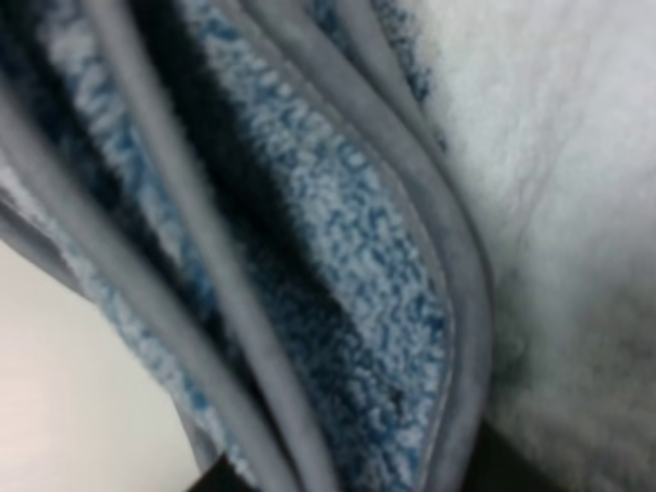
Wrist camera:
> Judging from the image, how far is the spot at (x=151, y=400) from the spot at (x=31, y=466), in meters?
0.031 m
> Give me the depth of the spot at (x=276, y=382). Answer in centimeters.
9.3 cm
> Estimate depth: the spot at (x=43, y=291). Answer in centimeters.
15.3 cm
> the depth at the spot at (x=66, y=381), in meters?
0.151 m
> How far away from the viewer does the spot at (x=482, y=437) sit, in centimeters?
9.0 cm
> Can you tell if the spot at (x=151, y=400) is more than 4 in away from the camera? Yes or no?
yes
